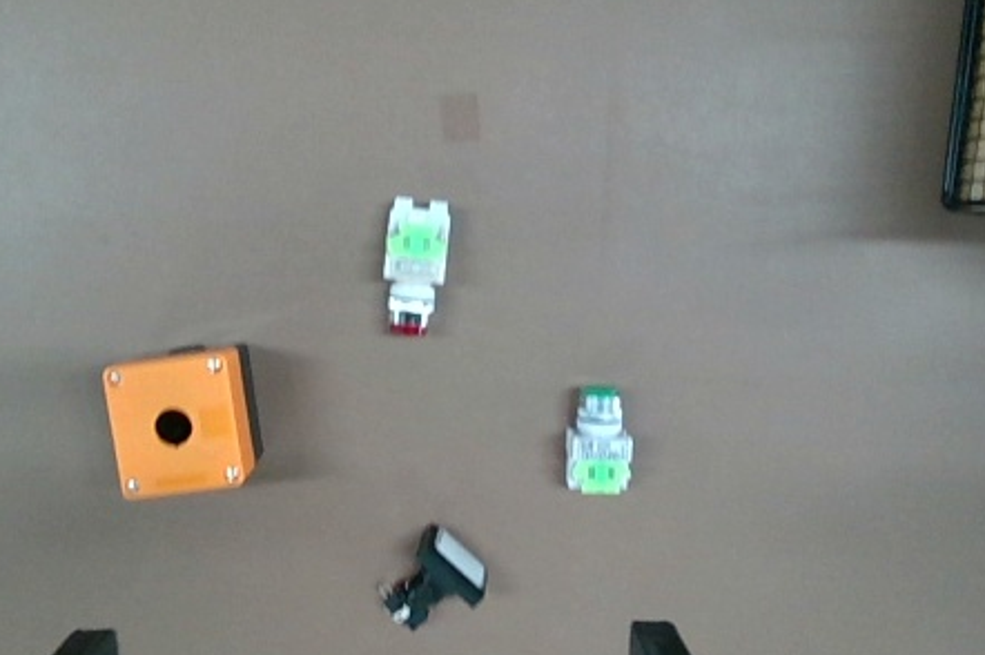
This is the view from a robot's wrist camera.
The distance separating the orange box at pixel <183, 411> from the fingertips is 35.0 centimeters.
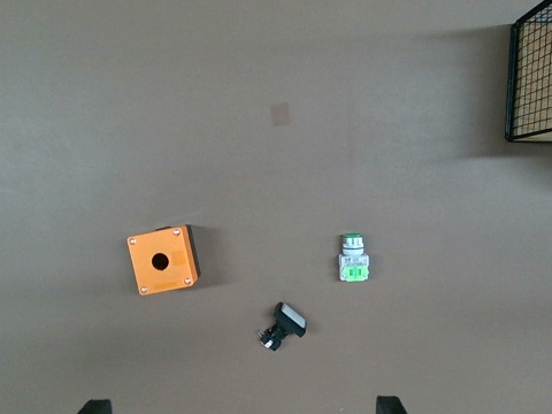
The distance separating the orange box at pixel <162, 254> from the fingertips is 42.6 centimeters.
